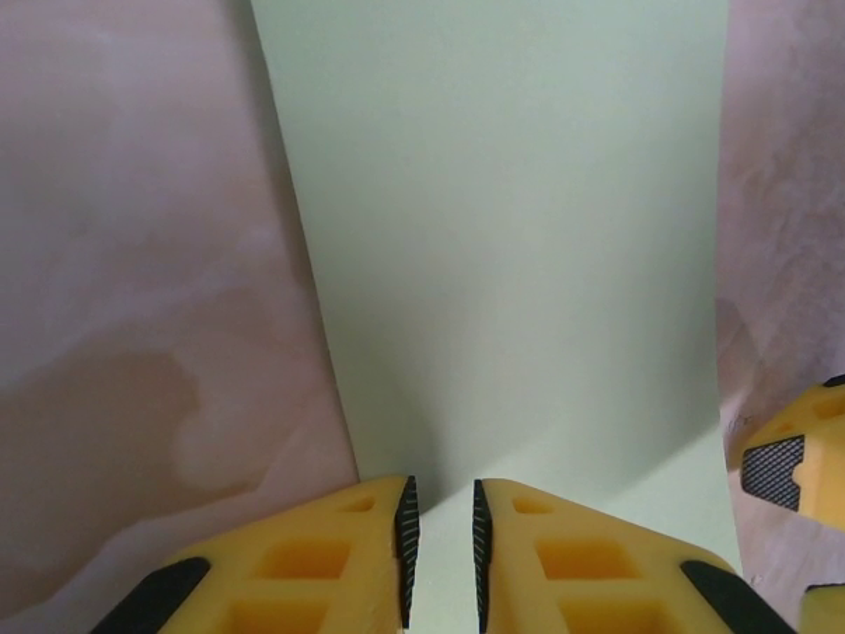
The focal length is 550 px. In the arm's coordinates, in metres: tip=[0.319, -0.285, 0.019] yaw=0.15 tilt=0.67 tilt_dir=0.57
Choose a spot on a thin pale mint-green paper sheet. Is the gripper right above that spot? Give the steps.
Thin pale mint-green paper sheet: pixel (499, 125)
Where the gripper would land: (431, 494)
Error right in the image ≈ 0.012 m
Error up in the image ≈ 0.063 m
Image right, in the arm's axes = (cos(yaw), sin(yaw)) = (cos(0.15), sin(0.15)) = (0.989, 0.149)
Image up, in the arm's axes = (-sin(yaw), cos(yaw)) = (-0.149, 0.989)
Move = error right * image right + error up * image up = 0.012 * (0.989, 0.149) + 0.063 * (-0.149, 0.989) = (0.002, 0.064) m
Target = tip + move = (0.319, -0.285) + (0.002, 0.064) = (0.321, -0.221) m
Length of the move = sqrt(0.002^2 + 0.064^2) = 0.064 m
Lined up (within 0.02 m)? 0.064 >= 0.02, so no
